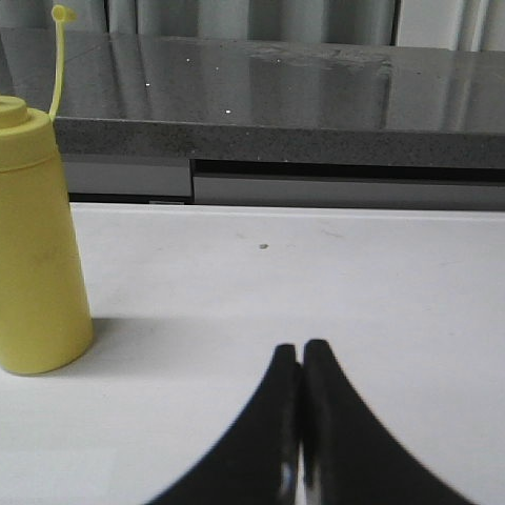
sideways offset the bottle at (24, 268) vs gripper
6.6 inches left
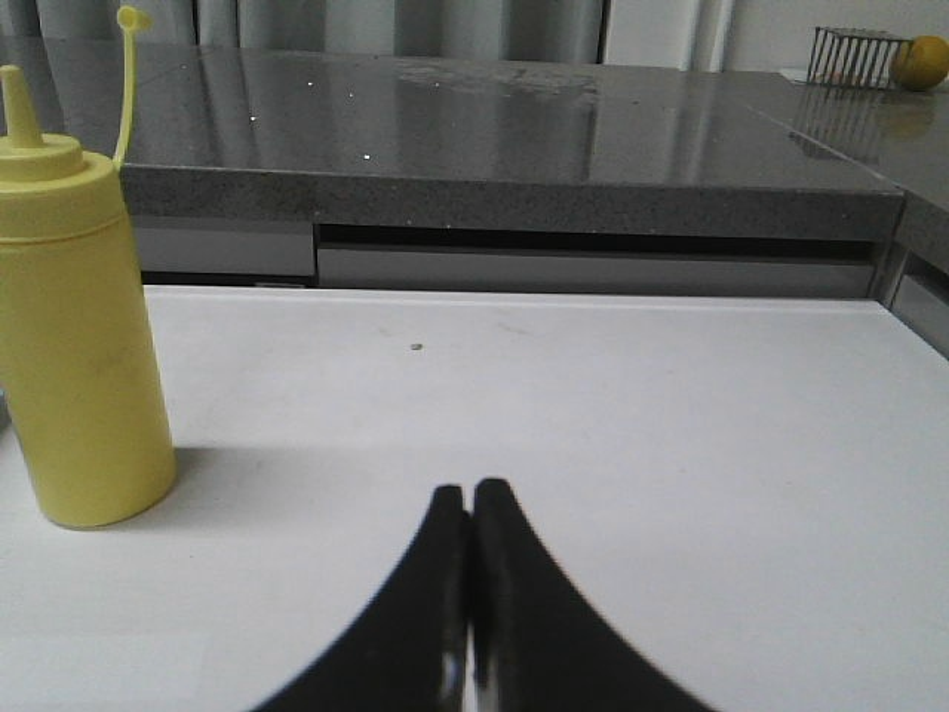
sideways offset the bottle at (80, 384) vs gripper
6.6 inches left
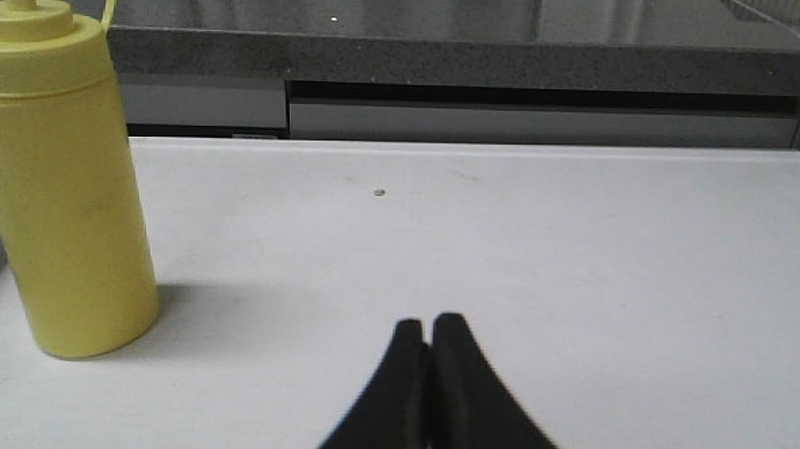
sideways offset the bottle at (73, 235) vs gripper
6.6 inches left
